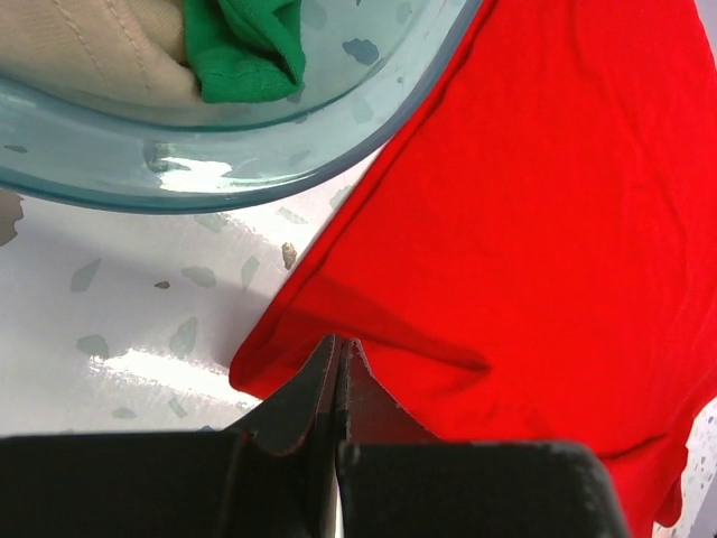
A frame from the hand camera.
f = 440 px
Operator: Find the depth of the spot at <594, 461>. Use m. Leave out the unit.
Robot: 0.033
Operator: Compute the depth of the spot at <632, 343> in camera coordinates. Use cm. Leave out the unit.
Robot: 40.5
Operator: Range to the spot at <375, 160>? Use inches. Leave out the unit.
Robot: 8.0
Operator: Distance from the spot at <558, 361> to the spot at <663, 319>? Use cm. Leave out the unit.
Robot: 18.1
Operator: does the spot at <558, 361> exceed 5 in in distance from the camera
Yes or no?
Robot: yes
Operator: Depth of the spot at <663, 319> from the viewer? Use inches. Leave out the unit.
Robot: 17.1
